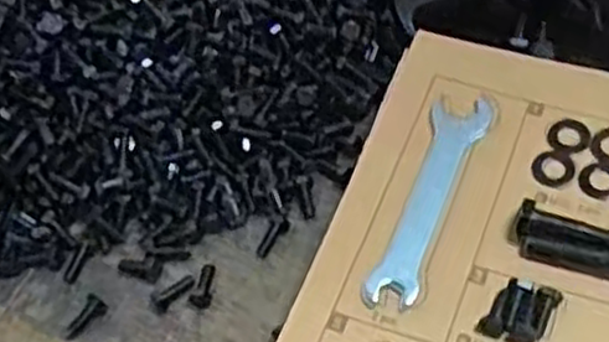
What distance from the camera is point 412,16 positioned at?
463mm

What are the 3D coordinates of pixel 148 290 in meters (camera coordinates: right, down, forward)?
(-0.070, 0.054, 0.416)

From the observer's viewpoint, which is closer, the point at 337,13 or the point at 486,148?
the point at 486,148

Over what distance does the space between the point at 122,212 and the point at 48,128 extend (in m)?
0.053

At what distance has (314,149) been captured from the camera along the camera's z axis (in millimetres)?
443

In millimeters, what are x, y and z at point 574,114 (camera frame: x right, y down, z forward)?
(124, -26, 401)

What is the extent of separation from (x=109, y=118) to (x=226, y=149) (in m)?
0.056

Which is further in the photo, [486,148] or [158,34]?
[158,34]

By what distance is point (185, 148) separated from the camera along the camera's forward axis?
1.446 ft

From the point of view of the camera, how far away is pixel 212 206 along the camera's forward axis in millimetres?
435

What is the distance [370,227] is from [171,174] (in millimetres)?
112

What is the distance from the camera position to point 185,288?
1.358ft

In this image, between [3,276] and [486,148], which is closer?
[486,148]

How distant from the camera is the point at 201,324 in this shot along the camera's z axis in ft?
1.324

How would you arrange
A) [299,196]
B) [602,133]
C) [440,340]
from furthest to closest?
[299,196] → [602,133] → [440,340]

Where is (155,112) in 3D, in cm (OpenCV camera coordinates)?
(-7.0, -2.8, 44.0)

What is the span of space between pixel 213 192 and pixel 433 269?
0.125 meters

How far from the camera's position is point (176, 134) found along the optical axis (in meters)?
0.441

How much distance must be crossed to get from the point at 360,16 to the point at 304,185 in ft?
0.309

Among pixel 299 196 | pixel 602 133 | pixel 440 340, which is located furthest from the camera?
pixel 299 196

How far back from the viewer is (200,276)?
417mm

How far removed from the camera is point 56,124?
44.5 cm

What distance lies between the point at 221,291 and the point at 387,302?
0.092m
